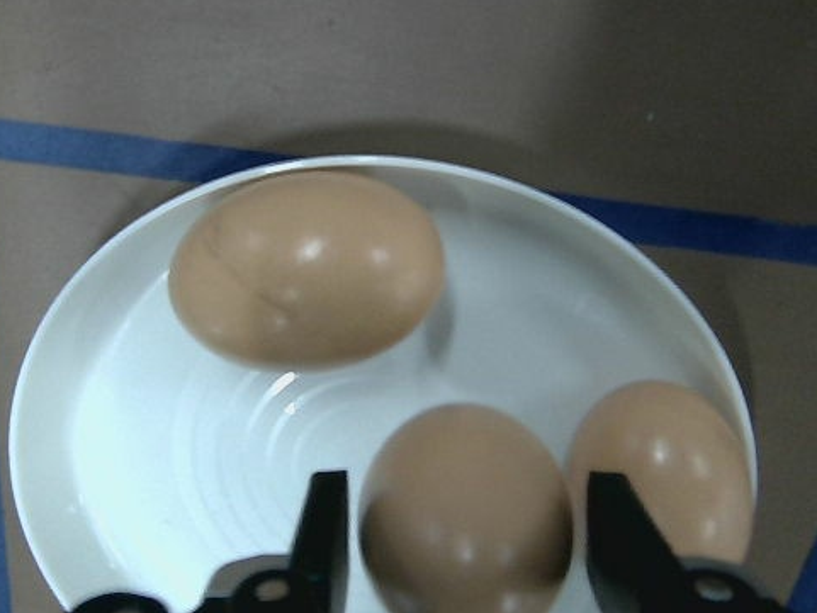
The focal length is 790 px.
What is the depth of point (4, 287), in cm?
20.0
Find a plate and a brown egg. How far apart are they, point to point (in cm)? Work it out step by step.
Plate: pixel (165, 459), depth ≈ 21.1 cm
Brown egg: pixel (466, 508), depth ≈ 13.7 cm
Difference across the image ≈ 7.4 cm
Depth difference = 21.1 - 13.7 = 7.4 cm
Straight-line distance = √(difference across the image² + depth difference²) = √(7.4² + 7.4²) = 10.5 cm
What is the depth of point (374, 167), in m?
0.161
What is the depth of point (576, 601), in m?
0.220
